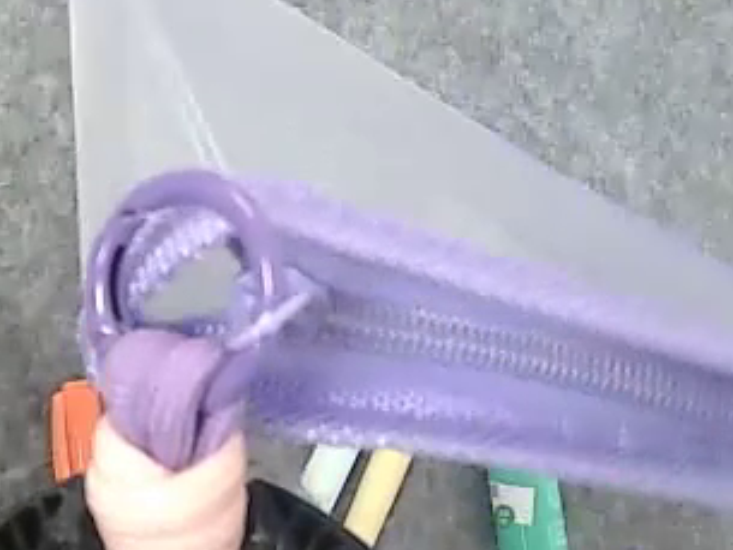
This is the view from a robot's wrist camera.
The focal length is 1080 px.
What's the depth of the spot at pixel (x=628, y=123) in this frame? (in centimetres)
36.2 cm.
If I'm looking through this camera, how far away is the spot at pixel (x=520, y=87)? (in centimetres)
35.4 cm.
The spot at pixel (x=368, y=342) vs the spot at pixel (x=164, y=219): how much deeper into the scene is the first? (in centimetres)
2.1 cm.
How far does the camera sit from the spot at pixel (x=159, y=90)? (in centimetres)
32.1 cm.
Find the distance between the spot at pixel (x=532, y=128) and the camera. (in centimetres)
35.2 cm.
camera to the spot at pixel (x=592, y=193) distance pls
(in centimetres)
35.3 cm.
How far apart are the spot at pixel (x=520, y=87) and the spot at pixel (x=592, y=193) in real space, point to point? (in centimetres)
4.0 cm.
